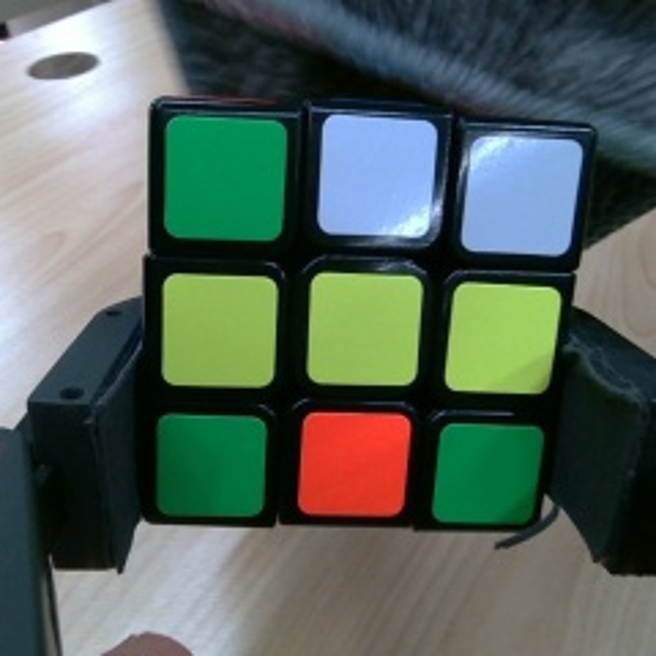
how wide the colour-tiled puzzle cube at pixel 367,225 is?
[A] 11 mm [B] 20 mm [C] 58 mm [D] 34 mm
C

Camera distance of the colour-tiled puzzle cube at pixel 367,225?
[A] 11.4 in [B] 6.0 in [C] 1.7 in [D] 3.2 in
D

